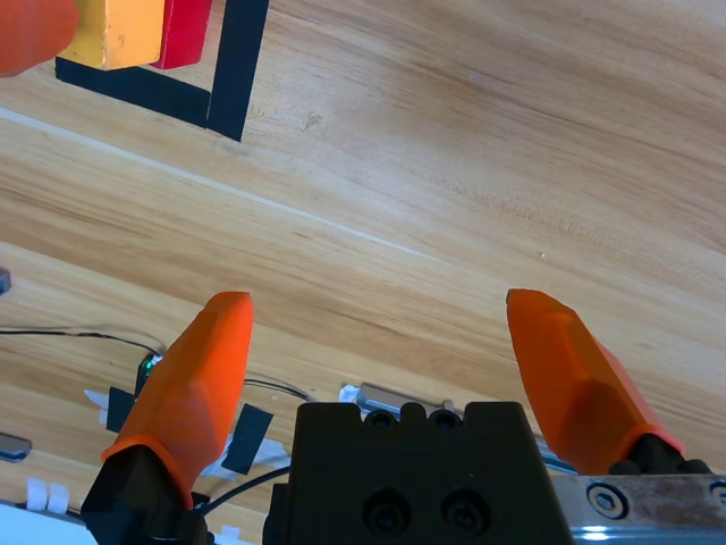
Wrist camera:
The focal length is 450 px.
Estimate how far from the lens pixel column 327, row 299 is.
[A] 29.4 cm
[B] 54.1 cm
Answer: A
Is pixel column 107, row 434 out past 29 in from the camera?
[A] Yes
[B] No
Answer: B
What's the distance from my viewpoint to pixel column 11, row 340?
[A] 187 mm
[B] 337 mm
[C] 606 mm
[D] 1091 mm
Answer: B
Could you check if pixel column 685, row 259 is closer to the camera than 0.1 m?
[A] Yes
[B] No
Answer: B
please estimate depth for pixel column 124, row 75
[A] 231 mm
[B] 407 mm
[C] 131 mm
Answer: A
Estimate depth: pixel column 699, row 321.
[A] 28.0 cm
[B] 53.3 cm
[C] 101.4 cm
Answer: A
